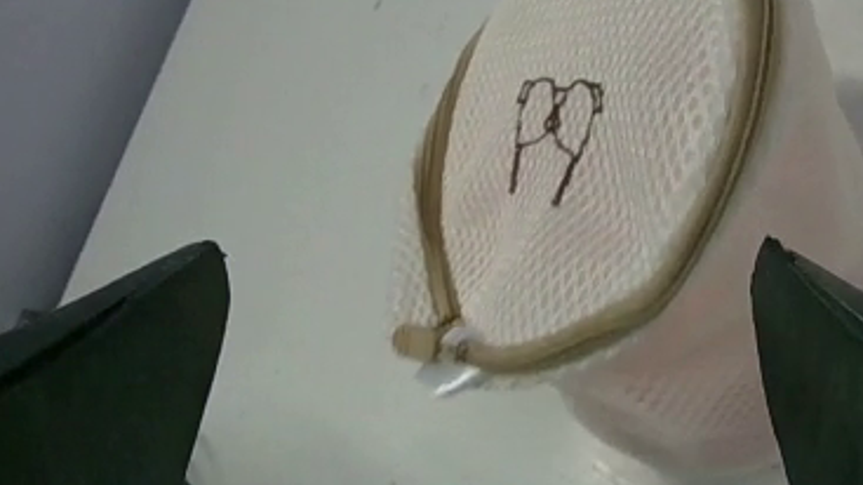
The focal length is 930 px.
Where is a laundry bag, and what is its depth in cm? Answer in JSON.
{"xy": [636, 123], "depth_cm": 24.7}
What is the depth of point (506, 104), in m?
0.318
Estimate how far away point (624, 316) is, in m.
0.230
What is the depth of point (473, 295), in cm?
29.3
